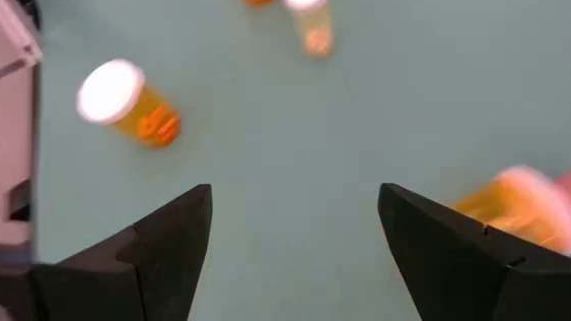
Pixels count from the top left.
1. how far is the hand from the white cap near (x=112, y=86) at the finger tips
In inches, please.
6.6
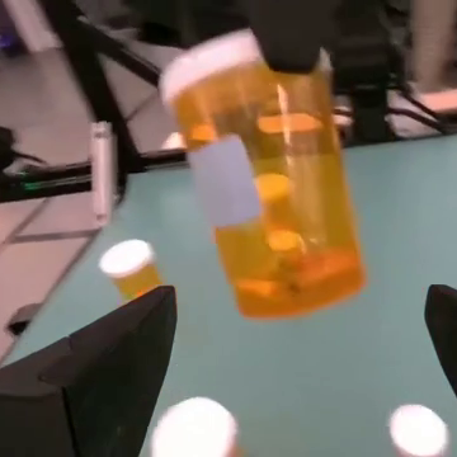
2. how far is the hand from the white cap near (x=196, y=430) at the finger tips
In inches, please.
6.0
